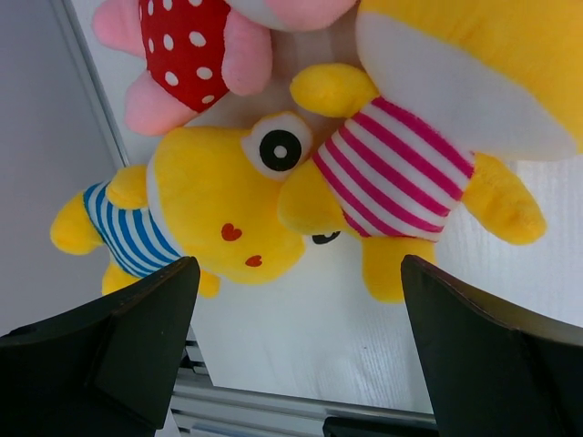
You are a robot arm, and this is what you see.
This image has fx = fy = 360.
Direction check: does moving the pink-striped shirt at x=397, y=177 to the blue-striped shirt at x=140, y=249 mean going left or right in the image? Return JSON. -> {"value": "left"}
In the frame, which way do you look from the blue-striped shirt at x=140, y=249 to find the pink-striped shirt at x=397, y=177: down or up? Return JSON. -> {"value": "up"}
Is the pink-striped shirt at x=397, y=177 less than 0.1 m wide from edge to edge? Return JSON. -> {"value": true}
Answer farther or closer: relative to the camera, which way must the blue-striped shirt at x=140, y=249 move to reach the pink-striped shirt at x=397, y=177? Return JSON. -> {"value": "closer"}
